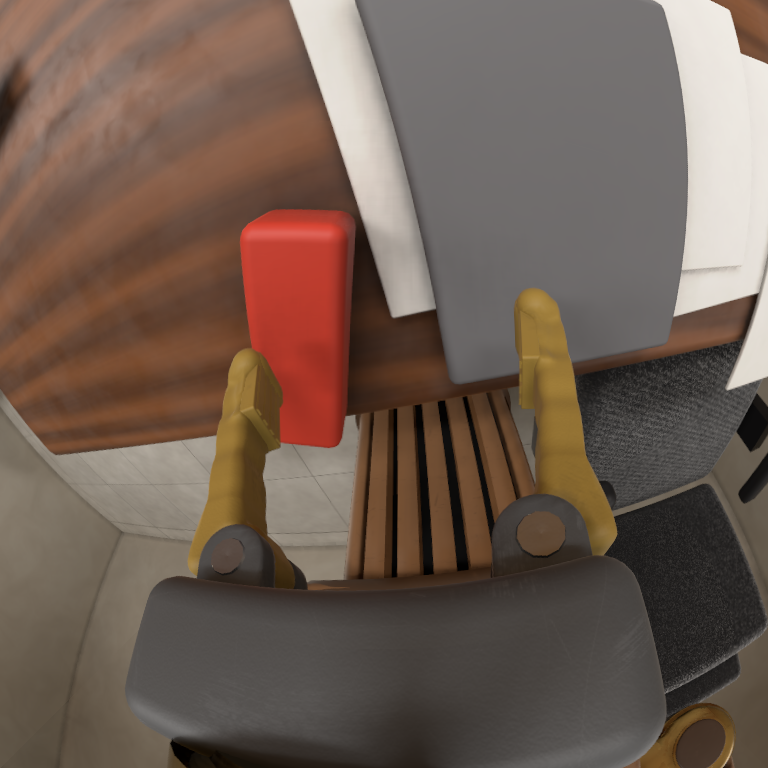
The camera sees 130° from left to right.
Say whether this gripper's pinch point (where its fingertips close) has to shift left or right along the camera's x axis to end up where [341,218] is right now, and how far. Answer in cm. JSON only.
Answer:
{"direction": "left", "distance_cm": 2.1}

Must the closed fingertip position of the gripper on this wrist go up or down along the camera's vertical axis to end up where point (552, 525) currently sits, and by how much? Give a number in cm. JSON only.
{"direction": "down", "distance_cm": 4.1}

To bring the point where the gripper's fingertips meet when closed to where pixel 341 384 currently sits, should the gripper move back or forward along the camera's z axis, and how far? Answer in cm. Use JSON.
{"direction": "forward", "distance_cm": 4.8}

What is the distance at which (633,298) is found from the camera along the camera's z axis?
0.504 ft

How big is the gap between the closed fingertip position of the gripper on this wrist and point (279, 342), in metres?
0.059

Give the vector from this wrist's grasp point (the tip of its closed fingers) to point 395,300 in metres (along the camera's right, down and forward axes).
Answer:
(0.005, -0.031, 0.048)

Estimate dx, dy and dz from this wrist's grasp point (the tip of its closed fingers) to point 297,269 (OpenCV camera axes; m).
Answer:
(-0.039, -0.034, 0.002)

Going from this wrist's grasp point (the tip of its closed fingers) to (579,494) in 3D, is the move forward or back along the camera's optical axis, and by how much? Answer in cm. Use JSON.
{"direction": "back", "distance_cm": 7.8}

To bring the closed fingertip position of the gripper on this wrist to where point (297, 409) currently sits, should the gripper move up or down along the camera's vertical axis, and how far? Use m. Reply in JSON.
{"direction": "down", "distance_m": 0.030}

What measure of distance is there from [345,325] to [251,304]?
0.156 feet

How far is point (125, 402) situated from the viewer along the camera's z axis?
0.835ft

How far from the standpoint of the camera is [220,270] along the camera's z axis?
7.12 inches

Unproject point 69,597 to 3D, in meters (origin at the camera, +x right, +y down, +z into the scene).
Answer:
(-2.759, 1.873, 1.594)

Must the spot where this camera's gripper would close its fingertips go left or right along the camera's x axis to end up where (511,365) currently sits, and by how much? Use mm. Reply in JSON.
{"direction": "right", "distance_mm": 72}

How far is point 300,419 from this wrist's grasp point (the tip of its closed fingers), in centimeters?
8.6

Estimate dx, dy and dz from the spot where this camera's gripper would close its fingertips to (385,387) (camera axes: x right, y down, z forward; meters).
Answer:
(-0.001, 0.018, 0.100)

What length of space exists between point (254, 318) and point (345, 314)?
0.146ft

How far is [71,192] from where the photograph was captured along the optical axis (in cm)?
13.3

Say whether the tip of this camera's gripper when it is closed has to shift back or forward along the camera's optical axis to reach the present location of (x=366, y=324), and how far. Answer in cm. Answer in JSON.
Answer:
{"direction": "forward", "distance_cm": 6.9}

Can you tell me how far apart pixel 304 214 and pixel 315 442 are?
13.3 cm
